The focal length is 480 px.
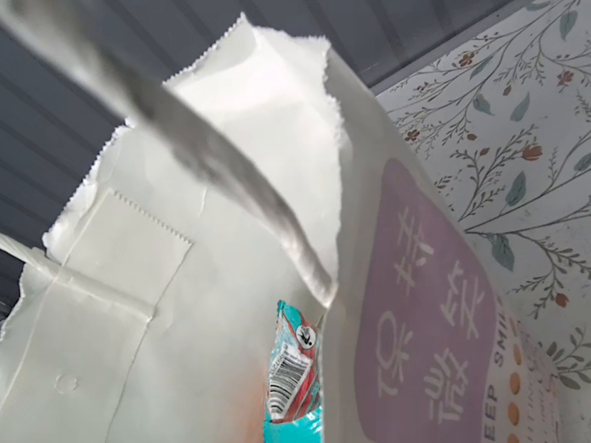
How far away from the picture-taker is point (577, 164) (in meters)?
0.372

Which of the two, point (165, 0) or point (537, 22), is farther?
point (165, 0)

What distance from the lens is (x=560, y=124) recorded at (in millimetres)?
399

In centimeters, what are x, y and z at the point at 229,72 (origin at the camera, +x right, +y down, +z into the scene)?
(-2.0, -4.3, 16.3)

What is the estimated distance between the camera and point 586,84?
40.5 cm

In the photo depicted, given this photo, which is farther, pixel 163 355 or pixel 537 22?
pixel 537 22

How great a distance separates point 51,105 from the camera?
621 millimetres

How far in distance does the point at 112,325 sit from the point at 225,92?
0.103 m

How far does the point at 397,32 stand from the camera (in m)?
0.563

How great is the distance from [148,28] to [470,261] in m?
0.505

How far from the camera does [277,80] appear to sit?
160 millimetres

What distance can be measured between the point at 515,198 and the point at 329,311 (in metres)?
0.352

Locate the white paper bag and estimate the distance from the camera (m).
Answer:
(114, 393), 0.203 m

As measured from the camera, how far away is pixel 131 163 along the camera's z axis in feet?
0.641

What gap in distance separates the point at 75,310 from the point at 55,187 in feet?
1.911

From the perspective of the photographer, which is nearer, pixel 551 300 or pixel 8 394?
pixel 8 394

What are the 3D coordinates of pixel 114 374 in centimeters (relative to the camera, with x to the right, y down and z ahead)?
(-7.7, 6.2, 20.3)

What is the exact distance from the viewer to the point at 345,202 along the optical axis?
96 millimetres
